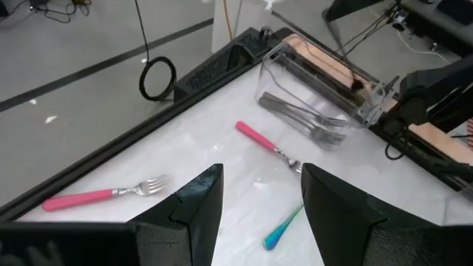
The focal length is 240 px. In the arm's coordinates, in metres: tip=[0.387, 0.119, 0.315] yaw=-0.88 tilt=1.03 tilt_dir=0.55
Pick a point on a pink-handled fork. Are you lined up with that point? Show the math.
Pink-handled fork: pixel (153, 185)
Going straight down, the gripper lands: below the image
Gap right in the image ≈ -0.089 m
Gap up in the image ≈ 0.133 m
Image right, in the arm's axes = (cos(yaw), sin(yaw)) = (cos(-0.88), sin(-0.88)) = (0.637, -0.771)
Image up, in the arm's axes = (-sin(yaw), cos(yaw)) = (0.771, 0.637)
Move = gap right × image right + gap up × image up = -0.089 × (0.637, -0.771) + 0.133 × (0.771, 0.637) = (0.046, 0.153) m
Target = tip + move = (0.387, 0.119) + (0.046, 0.153) = (0.433, 0.272) m
Length of the move = √(0.046² + 0.153²) = 0.160 m
Lined up (within 0.02 m)? 0.160 ≥ 0.02, so no
